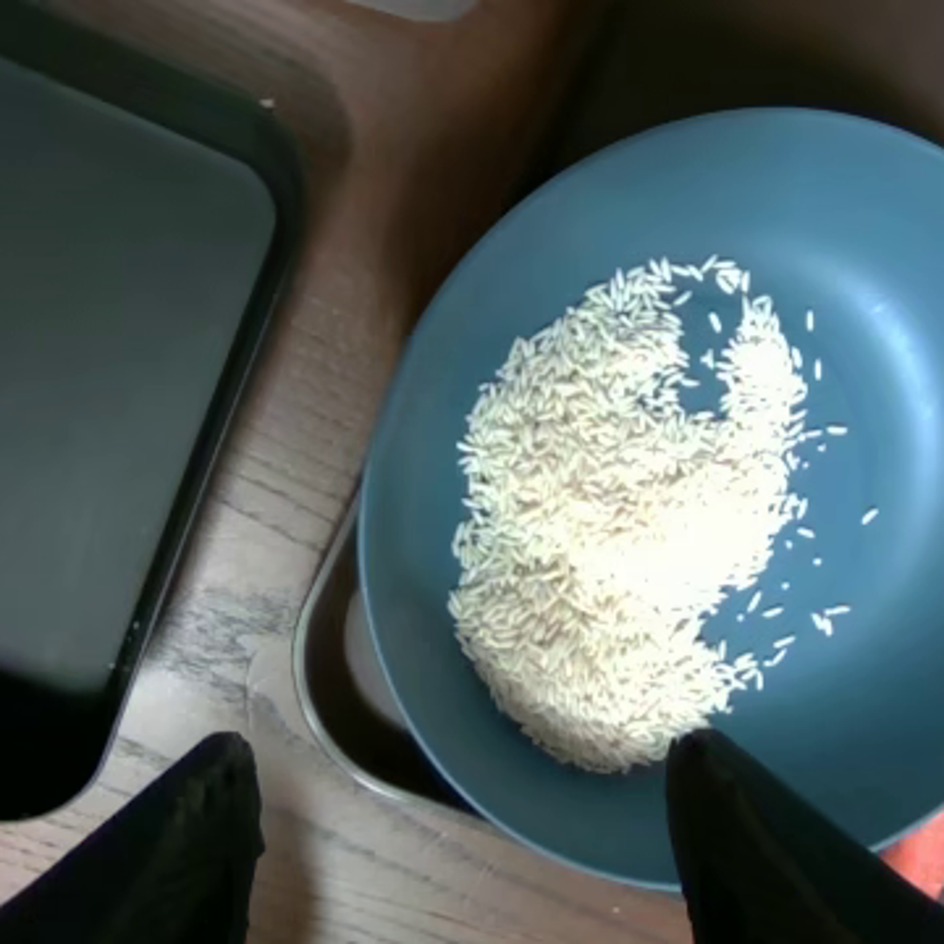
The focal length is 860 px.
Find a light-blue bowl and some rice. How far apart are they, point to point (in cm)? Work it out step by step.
Light-blue bowl: pixel (874, 234), depth ≈ 22.9 cm
Rice: pixel (630, 507), depth ≈ 25.0 cm
Gap across the image ≈ 9.7 cm
Depth gap = 25.0 − 22.9 = 2.1 cm
Distance = √(gap across the image² + depth gap²) = √(9.7² + 2.1²) = 9.9 cm
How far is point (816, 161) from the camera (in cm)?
21.0
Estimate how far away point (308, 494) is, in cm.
24.5
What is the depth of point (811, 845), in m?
0.07
